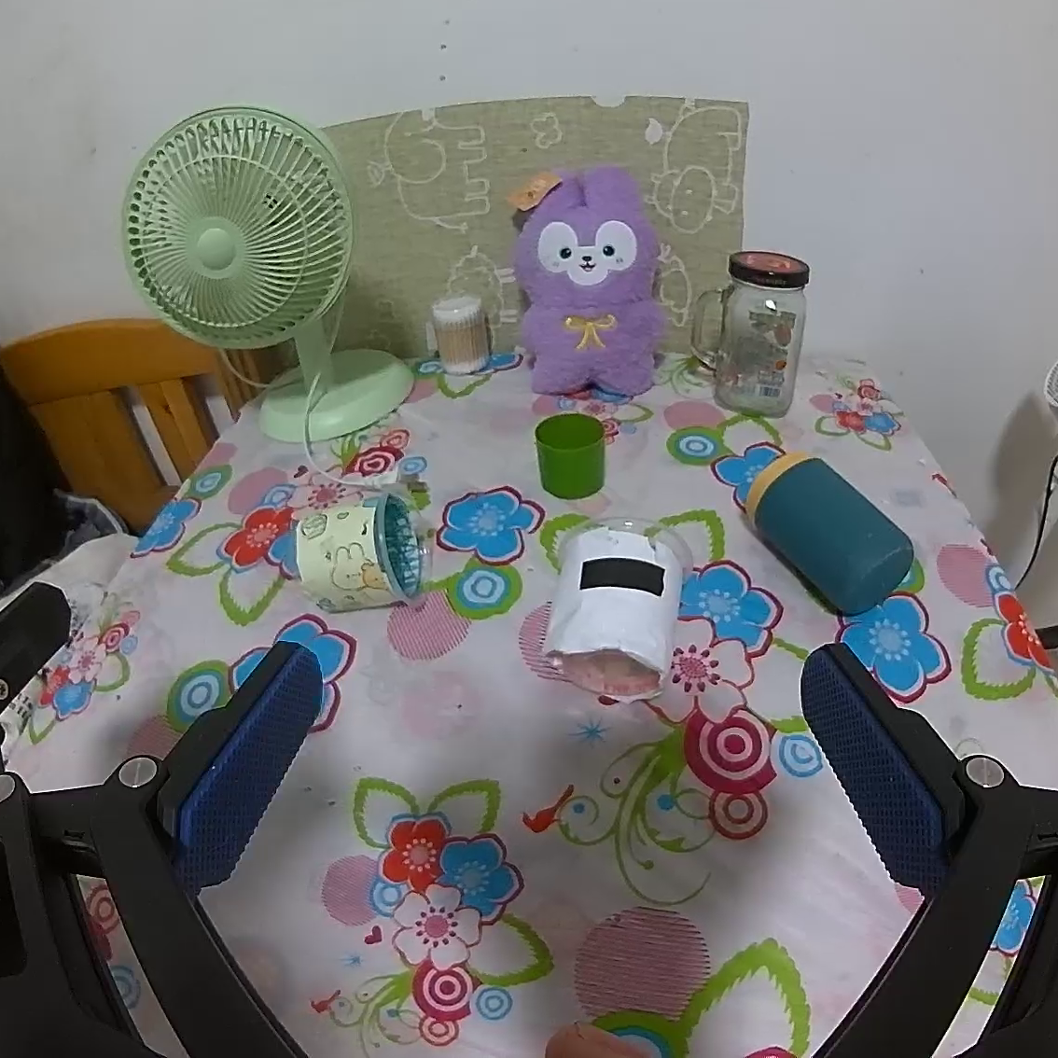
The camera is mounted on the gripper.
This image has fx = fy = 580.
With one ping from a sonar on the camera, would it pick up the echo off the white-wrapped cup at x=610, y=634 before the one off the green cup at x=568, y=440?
Yes.

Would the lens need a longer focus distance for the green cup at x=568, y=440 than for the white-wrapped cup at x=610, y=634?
Yes.

